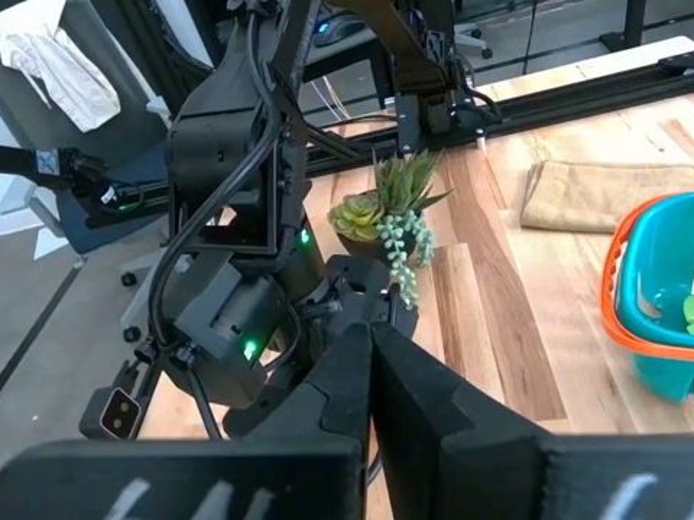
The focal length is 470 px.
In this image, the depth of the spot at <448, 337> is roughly 467 mm.
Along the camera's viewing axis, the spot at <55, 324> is 2215 mm out.
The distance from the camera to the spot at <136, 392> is 505 mm.
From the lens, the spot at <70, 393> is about 1839 mm away.
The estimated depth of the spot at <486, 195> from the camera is 612 mm.
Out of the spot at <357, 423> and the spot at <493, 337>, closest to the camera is the spot at <357, 423>.
